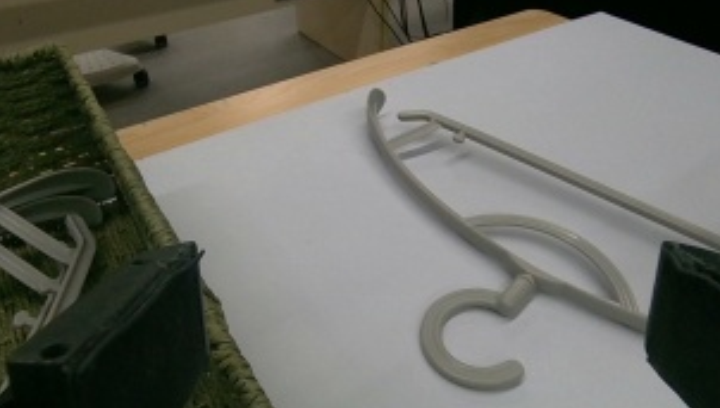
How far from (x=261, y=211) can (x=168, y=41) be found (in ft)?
6.63

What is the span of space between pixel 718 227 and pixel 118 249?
403 millimetres

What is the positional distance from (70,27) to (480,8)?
1.07m

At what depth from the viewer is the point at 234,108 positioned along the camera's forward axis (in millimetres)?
522

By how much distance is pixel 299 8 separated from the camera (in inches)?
85.11

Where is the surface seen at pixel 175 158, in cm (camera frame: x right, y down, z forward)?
(-14.9, -3.6, 42.3)

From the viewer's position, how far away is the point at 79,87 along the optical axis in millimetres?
262

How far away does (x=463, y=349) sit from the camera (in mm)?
275

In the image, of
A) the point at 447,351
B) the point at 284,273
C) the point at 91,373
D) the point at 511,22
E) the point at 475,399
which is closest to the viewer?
the point at 91,373

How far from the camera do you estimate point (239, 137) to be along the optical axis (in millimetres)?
448

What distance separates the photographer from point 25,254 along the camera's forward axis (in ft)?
1.06

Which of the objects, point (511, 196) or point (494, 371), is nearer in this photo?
point (494, 371)

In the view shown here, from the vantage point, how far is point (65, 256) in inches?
11.76

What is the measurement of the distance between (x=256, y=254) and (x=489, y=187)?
17.8cm

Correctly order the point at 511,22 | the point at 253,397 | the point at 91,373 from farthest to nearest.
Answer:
1. the point at 511,22
2. the point at 253,397
3. the point at 91,373

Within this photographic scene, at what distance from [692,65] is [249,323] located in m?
0.54

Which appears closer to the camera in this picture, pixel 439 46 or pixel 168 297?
pixel 168 297

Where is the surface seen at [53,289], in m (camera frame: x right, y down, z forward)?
(-0.169, 0.048, 0.286)

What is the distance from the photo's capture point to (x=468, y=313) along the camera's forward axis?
295 millimetres

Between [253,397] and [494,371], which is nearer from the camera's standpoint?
[253,397]

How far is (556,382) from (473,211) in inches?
5.52

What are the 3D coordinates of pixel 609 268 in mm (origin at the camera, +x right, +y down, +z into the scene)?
(152, 39, 310)

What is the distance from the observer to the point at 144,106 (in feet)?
5.69
